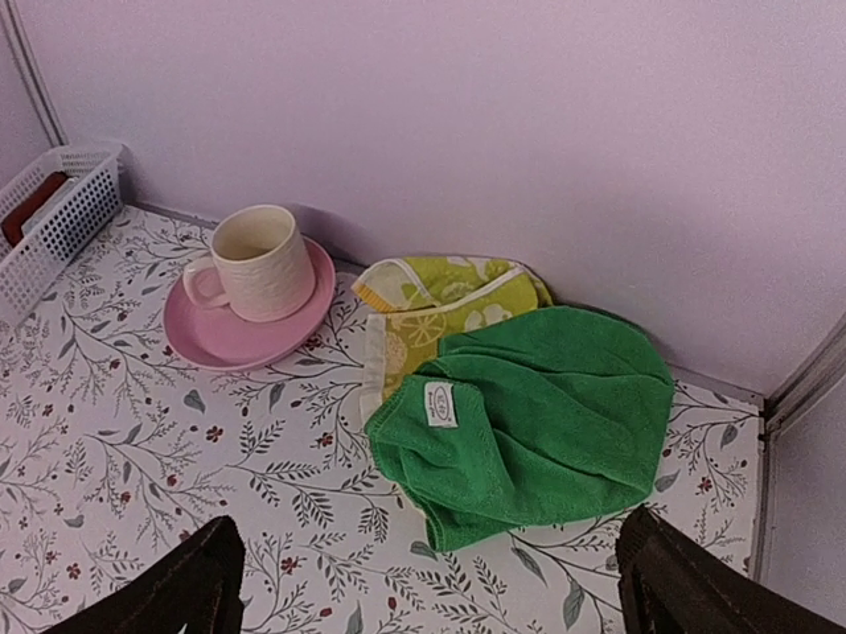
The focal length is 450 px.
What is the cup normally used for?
It is used for holding drinks such as tea or coffee.

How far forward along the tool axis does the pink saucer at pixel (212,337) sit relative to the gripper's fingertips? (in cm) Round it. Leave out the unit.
33

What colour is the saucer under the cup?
Pink

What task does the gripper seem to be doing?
It seems to be getting ready to pick up or fold the cloths on the table.

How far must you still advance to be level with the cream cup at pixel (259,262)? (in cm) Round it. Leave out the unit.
32

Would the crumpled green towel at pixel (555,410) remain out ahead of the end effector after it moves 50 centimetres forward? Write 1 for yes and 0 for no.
0

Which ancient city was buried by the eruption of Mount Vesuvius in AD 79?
Pompeii

